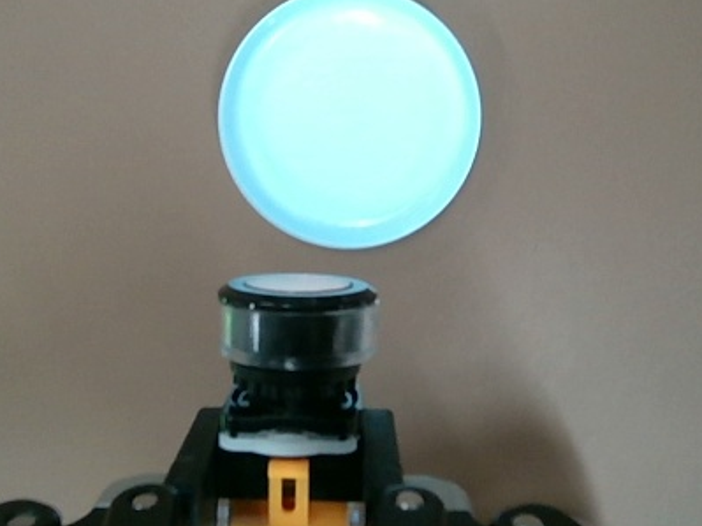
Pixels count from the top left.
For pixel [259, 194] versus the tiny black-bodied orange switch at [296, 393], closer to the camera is the tiny black-bodied orange switch at [296, 393].
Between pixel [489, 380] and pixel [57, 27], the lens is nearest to pixel [57, 27].
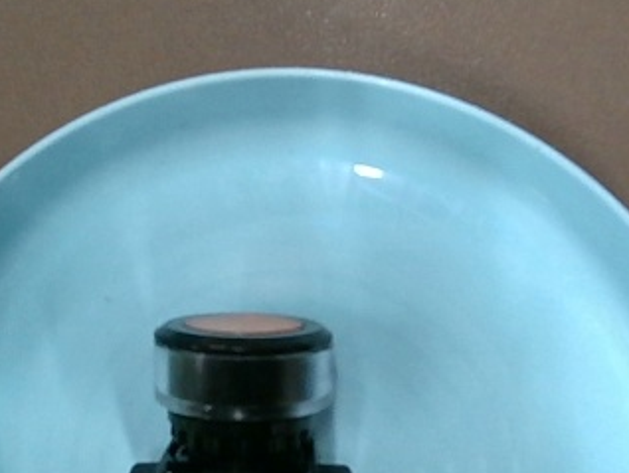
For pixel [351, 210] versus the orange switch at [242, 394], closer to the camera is the orange switch at [242, 394].
